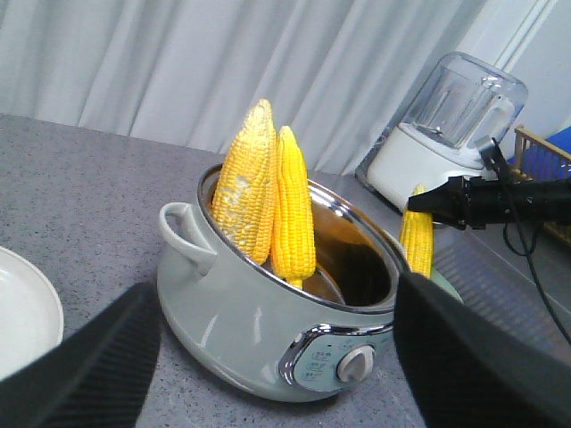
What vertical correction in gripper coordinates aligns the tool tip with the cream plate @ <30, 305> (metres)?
down 0.15 m
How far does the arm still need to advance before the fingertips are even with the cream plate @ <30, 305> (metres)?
0.21 m
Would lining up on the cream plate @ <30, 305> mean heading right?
no
